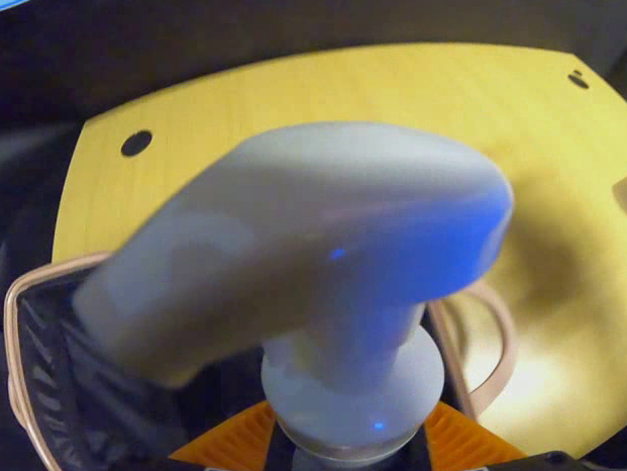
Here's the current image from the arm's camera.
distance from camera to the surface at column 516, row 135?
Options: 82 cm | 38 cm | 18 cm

38 cm

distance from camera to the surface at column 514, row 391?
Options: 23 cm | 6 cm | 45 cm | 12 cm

23 cm

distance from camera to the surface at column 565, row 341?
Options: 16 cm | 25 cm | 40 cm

25 cm

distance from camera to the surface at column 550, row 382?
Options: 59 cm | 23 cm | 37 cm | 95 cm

23 cm

